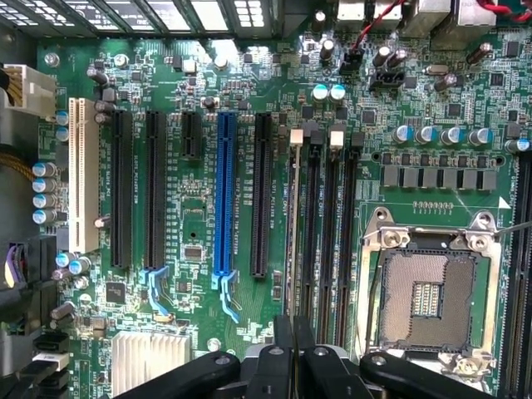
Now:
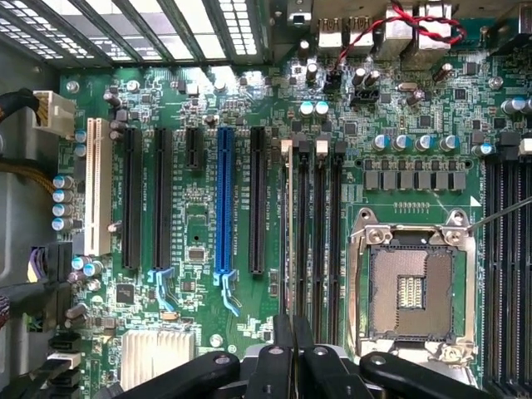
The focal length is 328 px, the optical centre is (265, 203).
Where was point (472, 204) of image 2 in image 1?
[501, 205]
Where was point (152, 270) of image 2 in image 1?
[144, 270]
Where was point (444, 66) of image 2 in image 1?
[482, 46]
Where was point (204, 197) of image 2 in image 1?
[202, 190]
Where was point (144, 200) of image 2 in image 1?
[135, 192]
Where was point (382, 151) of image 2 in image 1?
[404, 144]
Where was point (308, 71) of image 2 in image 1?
[324, 49]
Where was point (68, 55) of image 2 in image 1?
[44, 21]
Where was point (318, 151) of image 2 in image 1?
[332, 144]
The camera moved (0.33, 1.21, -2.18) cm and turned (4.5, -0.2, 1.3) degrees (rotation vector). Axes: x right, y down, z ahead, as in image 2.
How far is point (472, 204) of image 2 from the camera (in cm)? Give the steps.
Match in image 1: (501, 205)
Lens distortion: small
Corrected for the turn = (501, 205) rotated by (-4.5, 0.2, -1.3) degrees = (504, 225)
Shift in x = 504 − 472 = 32 px
Pixels from centre = 504 − 265 = 239 px
Depth = (focal length × move right − pixels from centre × move ahead) / shift = (328 × 0.33 − 239 × (-2.18)) / 32 = (108.24 − (-521.02)) / 32 = 629.26 / 32 = 19.7 cm
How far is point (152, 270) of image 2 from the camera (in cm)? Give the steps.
Match in image 1: (144, 270)
Lens distortion: small
Corrected for the turn = (144, 270) rotated by (-4.5, 0.2, -1.3) degrees = (145, 300)
Shift in y = 300 − 270 = 30 px
Pixels from centre = 300 − 203 = 97 px
Depth = (focal length × move down − pixels from centre × move ahead) / shift = (328 × 1.21 − 97 × (-2.18)) / 30 = (396.88 − (-211.46)) / 30 = 608.34 / 30 = 20.3 cm
